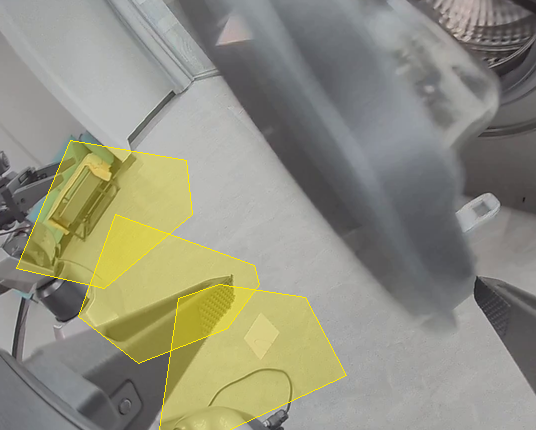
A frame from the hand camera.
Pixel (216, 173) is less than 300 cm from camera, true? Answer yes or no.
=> yes
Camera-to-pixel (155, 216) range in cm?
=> 156 cm
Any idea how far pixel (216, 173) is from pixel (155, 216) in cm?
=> 50 cm
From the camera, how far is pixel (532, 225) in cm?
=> 36 cm
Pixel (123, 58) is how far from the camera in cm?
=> 270 cm
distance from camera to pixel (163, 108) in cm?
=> 320 cm
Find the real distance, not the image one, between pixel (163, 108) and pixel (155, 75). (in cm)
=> 44 cm
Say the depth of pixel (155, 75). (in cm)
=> 301 cm
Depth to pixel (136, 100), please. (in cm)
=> 296 cm
